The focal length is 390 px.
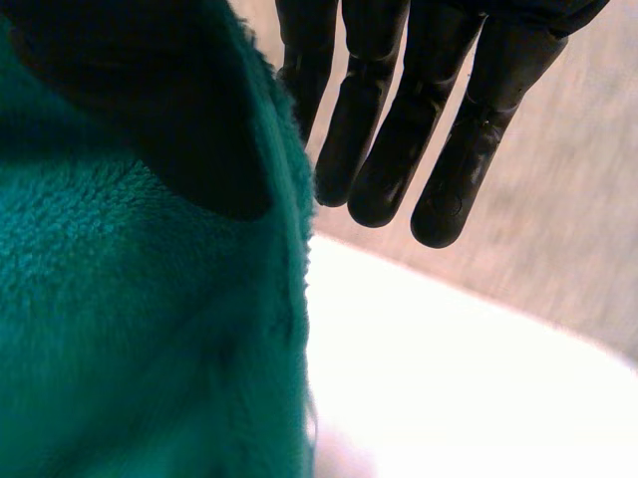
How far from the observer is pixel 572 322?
0.60 metres

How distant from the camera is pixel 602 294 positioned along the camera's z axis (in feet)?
1.91

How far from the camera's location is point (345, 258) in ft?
1.71
